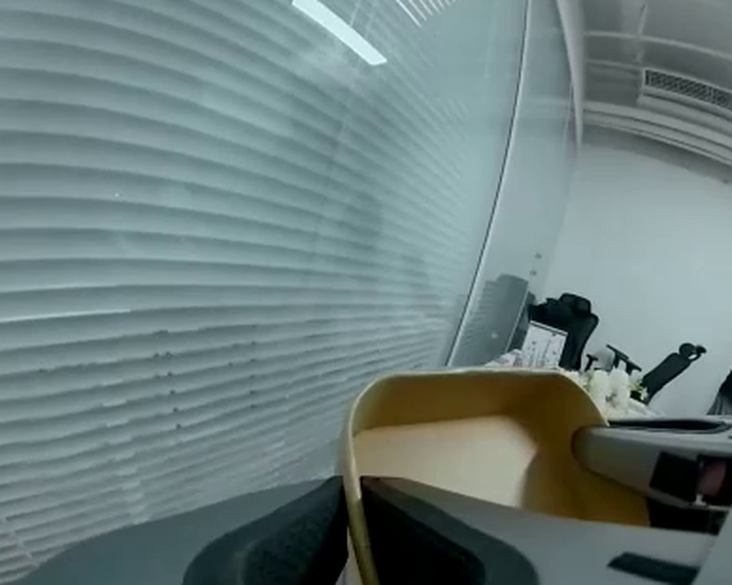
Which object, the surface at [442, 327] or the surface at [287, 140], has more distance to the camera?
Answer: The surface at [442, 327].
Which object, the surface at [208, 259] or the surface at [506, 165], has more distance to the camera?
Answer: The surface at [506, 165].
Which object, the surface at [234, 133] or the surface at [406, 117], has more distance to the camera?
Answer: The surface at [406, 117].
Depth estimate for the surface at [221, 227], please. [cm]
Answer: 23.8 cm.
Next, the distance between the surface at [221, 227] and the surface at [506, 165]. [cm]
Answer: 73.3 cm.
